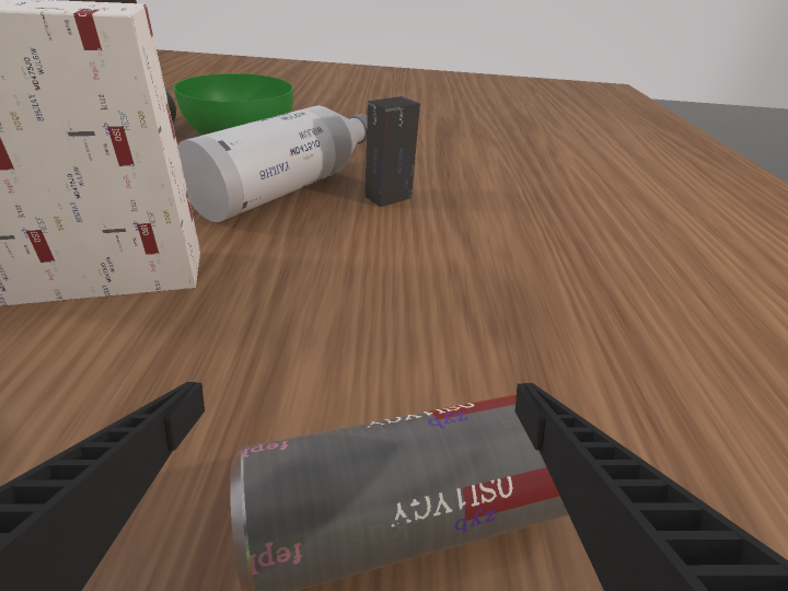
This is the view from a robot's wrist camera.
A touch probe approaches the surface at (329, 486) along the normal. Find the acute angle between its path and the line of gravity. 18°
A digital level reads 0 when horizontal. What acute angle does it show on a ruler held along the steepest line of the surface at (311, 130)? 43°
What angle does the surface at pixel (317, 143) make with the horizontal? 65°
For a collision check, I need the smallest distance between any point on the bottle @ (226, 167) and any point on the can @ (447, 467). 9.5 inches
